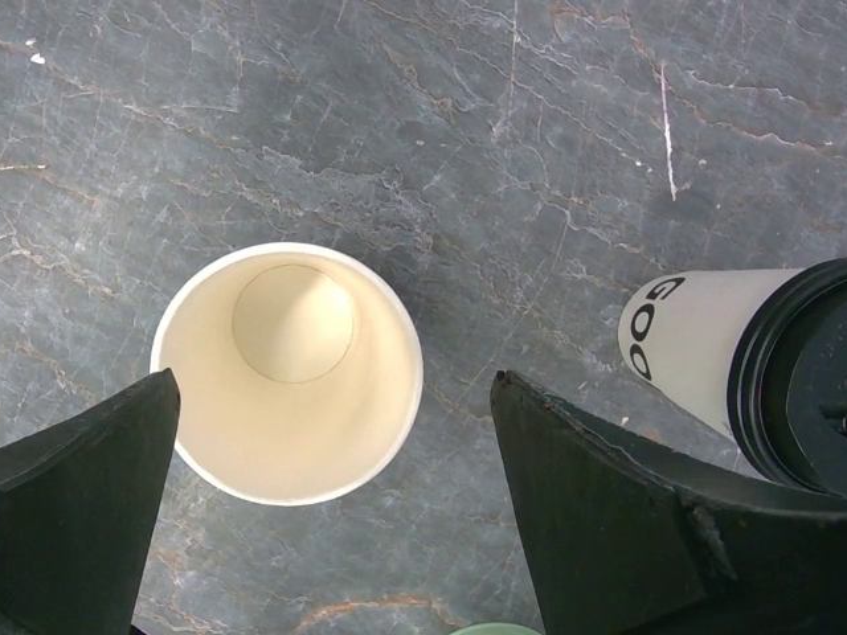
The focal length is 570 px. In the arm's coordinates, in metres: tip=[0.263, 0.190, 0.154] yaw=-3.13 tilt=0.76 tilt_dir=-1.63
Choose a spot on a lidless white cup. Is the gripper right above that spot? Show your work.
Lidless white cup: at (286, 344)
Going straight down, the gripper lands at: (316, 315)
Error right in the image ≈ -0.015 m
Error up in the image ≈ -0.015 m
Image right, in the arm's axes = (cos(yaw), sin(yaw)) = (cos(-3.13), sin(-3.13)) = (-1.000, -0.012)
Image up, in the arm's axes = (-sin(yaw), cos(yaw)) = (0.012, -1.000)
Move = error right × image right + error up × image up = -0.015 × (-1.000, -0.012) + (-0.015) × (0.012, -1.000) = (0.015, 0.015) m
Goal = tip + move = (0.263, 0.190) + (0.015, 0.015) = (0.278, 0.205) m
Distance to move = √(0.015² + 0.015²) = 0.021 m
Lined up (within 0.02 m)? 0.021 ≥ 0.02, so no
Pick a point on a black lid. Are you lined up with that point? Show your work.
Black lid: at (815, 380)
Going straight down, the gripper lands at: (316, 315)
Error right in the image ≈ 0.165 m
Error up in the image ≈ -0.008 m
Image right, in the arm's axes = (cos(yaw), sin(yaw)) = (cos(-3.13), sin(-3.13)) = (-1.000, -0.012)
Image up, in the arm's axes = (-sin(yaw), cos(yaw)) = (0.012, -1.000)
Move = error right × image right + error up × image up = 0.165 × (-1.000, -0.012) + (-0.008) × (0.012, -1.000) = (-0.165, 0.006) m
Goal = tip + move = (0.263, 0.190) + (-0.165, 0.006) = (0.098, 0.196) m
Distance to move = √((-0.165)² + 0.006²) = 0.165 m
Lined up (within 0.02 m)? 0.165 ≥ 0.02, so no
